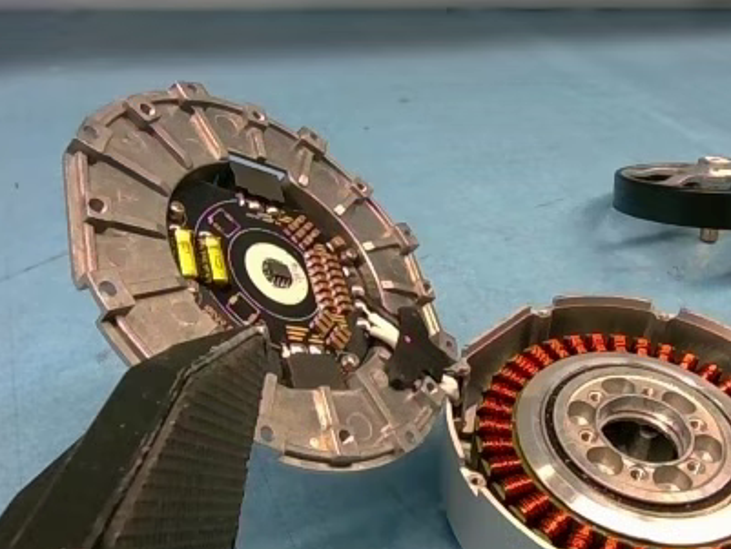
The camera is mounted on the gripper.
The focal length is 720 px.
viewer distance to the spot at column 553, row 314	200 millimetres
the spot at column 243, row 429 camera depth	97 millimetres
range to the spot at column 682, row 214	272 millimetres
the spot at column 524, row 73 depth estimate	522 millimetres
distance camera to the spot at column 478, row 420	174 millimetres
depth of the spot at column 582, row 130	434 millimetres
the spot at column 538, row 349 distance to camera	192 millimetres
